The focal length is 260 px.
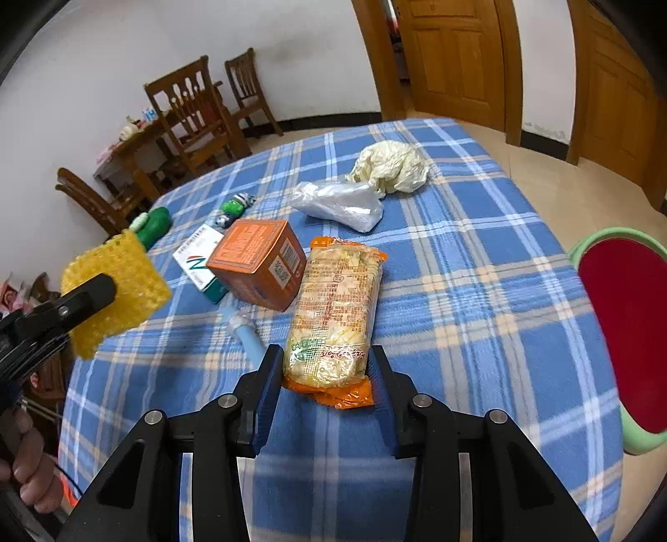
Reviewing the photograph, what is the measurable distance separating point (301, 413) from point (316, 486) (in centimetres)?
4.2

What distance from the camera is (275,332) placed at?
0.539 ft

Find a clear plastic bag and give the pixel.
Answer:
(338, 204)

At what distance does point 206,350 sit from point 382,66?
73.15 inches

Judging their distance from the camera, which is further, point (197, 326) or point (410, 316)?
point (197, 326)

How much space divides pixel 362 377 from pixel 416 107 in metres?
2.240

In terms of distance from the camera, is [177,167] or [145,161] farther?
[145,161]

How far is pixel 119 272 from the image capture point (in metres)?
0.119

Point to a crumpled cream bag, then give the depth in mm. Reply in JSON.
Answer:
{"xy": [390, 166], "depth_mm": 191}

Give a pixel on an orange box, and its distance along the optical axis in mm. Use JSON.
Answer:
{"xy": [259, 260], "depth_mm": 144}

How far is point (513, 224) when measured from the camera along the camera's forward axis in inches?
6.24

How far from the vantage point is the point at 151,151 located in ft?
6.035

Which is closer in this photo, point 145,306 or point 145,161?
point 145,306

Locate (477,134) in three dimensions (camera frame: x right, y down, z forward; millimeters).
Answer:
(999, -1005, 1289)

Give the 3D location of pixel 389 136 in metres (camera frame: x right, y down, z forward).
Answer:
(0.082, -0.197, 0.294)

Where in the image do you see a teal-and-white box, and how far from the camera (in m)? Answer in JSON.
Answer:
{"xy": [198, 258], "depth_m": 0.207}

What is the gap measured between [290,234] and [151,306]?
3.96 inches

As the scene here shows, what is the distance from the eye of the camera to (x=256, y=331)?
0.169 meters

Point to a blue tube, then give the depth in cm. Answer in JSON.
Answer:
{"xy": [246, 329], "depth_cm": 15.3}

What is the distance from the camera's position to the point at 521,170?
993 mm

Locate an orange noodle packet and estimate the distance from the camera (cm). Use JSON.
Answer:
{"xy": [338, 312], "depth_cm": 12.4}

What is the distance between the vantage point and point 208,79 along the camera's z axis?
0.959m

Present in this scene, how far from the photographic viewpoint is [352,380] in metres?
0.108
